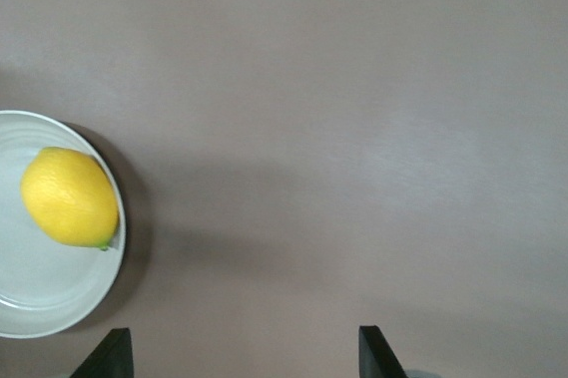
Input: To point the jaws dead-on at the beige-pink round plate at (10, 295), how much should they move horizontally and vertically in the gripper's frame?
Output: 22.8 cm to the left, then 5.7 cm down
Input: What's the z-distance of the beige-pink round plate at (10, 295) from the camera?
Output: around 35.1 cm
